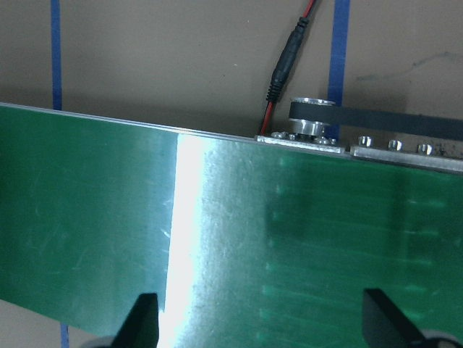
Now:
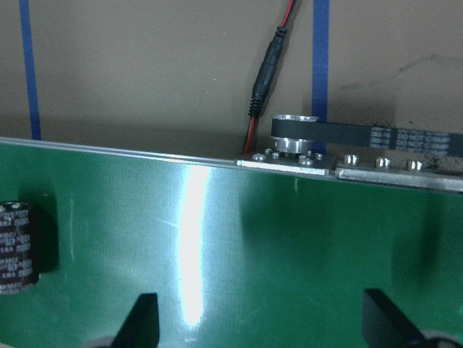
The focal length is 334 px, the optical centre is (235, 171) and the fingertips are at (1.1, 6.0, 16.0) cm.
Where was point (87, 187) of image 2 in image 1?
[107, 157]
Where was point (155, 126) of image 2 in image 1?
[175, 106]
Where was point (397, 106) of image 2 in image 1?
[409, 98]
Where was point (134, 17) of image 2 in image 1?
[161, 2]
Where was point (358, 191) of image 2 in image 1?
[371, 169]
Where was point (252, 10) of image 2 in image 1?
[275, 1]
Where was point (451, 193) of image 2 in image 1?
[458, 175]
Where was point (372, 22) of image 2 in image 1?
[389, 18]
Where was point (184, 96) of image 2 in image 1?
[204, 79]
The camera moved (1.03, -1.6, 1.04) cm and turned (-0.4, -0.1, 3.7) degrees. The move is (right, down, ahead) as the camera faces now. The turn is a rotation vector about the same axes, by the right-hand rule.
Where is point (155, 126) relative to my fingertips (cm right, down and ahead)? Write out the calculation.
In image 1: (175, 106)
Lens distortion: small
With the camera's turn undone = (175, 106) rotated by (0.4, 0.1, -3.7) degrees = (171, 108)
Parallax in y = 108 − 126 = -18 px
Pixels from centre = 108 − 171 = -63 px
Depth = (focal length × move down − pixels from centre × move ahead) ÷ parallax = (334 × (-1.6) − (-63) × 1.04) ÷ (-18) = (-534.4 − (-65.52)) ÷ (-18) = -468.88 ÷ (-18) = 26.0 cm
Right of the camera = (x − centre x) × depth ÷ focal length = (155 − 235) × 26.0 ÷ 334 = -6.2 cm
Down from the camera = (y − centre y) × depth ÷ focal length = (126 − 171) × 26.0 ÷ 334 = -3.5 cm
From the fingertips = (right, down, depth) − fingertips = (-6.2, -3.5, 26.0) − (1.1, 6.0, 16.0) = (-7.3, -9.5, 10.0) cm
Between the fingers? no
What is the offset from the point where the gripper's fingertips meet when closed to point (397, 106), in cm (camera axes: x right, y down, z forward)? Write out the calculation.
In image 1: (409, 98)
Lens distortion: small
With the camera's turn undone = (409, 98) rotated by (0.4, 0.1, -3.7) degrees = (405, 84)
Parallax in y = 84 − 106 = -22 px
Pixels from centre = 84 − 171 = -87 px
Depth = (focal length × move down − pixels from centre × move ahead) ÷ parallax = (334 × (-1.6) − (-87) × 1.04) ÷ (-22) = (-534.4 − (-90.48)) ÷ (-22) = -443.92 ÷ (-22) = 20.2 cm
Right of the camera = (x − centre x) × depth ÷ focal length = (397 − 235) × 20.2 ÷ 334 = 9.8 cm
Down from the camera = (y − centre y) × depth ÷ focal length = (106 − 171) × 20.2 ÷ 334 = -3.9 cm
From the fingertips = (right, down, depth) − fingertips = (9.8, -3.9, 20.2) − (1.1, 6.0, 16.0) = (8.7, -9.9, 4.2) cm
Between the fingers? no
